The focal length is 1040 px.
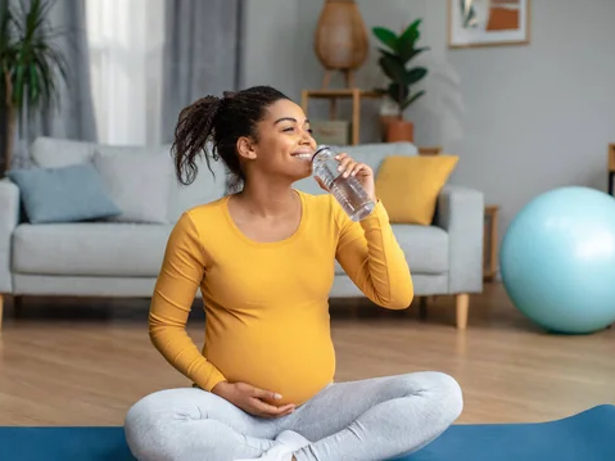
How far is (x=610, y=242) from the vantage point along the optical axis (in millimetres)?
3922

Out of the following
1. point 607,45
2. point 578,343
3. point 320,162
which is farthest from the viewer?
point 607,45

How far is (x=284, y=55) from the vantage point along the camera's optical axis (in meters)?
6.65

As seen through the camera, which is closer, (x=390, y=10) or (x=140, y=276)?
(x=140, y=276)

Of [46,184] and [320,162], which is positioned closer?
[320,162]

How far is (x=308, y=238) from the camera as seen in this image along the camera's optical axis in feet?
7.01

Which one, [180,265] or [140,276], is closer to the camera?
[180,265]

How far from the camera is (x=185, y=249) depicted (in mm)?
2100

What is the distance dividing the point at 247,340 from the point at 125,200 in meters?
2.47

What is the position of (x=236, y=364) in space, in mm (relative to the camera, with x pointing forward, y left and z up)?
(2094, 142, -269)

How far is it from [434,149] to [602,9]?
45.8 inches

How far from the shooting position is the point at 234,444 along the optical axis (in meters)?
2.01

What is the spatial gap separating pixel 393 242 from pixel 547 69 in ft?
12.6

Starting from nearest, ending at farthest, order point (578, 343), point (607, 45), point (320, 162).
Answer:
1. point (320, 162)
2. point (578, 343)
3. point (607, 45)

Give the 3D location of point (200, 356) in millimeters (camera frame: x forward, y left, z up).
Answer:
(2104, 216, -255)

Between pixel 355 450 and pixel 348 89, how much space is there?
13.6 ft

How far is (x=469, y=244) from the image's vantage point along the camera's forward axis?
4.25 metres

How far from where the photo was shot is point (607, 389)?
10.3ft

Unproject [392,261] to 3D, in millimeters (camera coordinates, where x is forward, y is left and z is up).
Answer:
(2092, -170, -62)

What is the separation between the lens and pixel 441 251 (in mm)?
4204

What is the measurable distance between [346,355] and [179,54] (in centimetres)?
297

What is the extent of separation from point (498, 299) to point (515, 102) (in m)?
1.28

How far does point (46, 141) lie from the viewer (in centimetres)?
461
